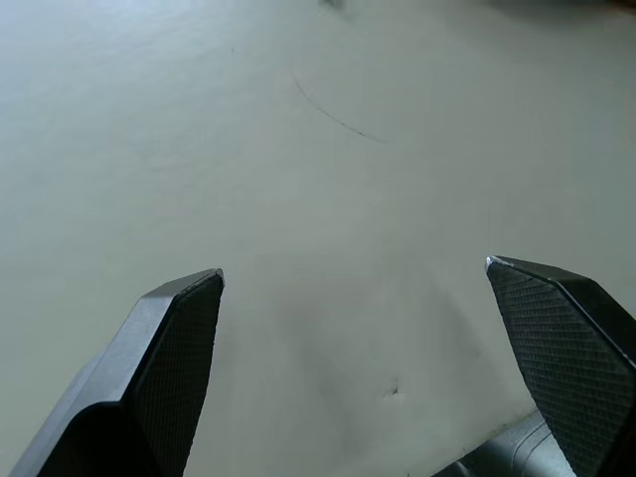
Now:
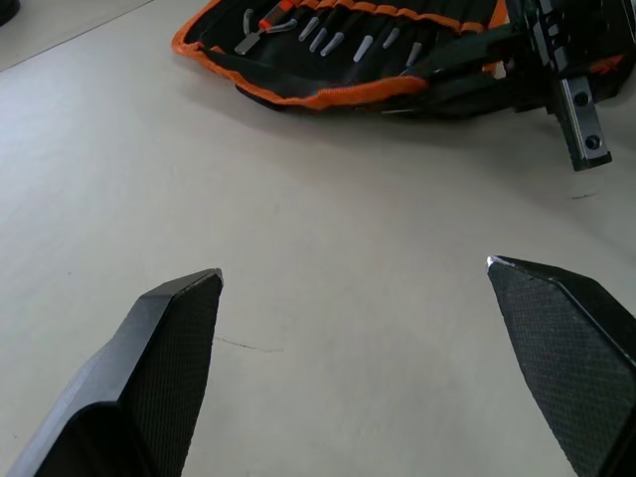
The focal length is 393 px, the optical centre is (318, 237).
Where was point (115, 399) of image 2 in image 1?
on the gripper
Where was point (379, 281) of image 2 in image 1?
[504, 108]
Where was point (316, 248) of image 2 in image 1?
[453, 68]
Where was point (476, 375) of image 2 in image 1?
[575, 198]
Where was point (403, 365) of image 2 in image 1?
[505, 173]
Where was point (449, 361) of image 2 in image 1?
[552, 181]
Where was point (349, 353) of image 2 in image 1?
[457, 151]
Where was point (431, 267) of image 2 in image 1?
[563, 110]
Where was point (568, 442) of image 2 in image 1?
on the gripper
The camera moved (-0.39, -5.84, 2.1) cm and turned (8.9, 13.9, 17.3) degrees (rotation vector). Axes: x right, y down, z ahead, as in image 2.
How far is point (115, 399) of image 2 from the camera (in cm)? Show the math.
Match in image 1: it moves with the camera, so can't triangulate
Estimated depth ≈ 5.4 cm
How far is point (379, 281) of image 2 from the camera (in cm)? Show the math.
Match in image 1: (504, 108)
Lens distortion: small
With the camera's turn undone = (504, 108) rotated by (-8.9, -13.9, -17.3) degrees = (361, 148)
Disparity in y = 148 - 281 = -133 px
Pixels from centre = 148 - 237 = -89 px
Depth = (focal length × move down - pixels from centre × move ahead) / disparity = (393 × (-5.84) - (-89) × 2.1) / (-133) = (-2295.12 - (-186.9)) / (-133) = -2108.22 / (-133) = 15.9 cm
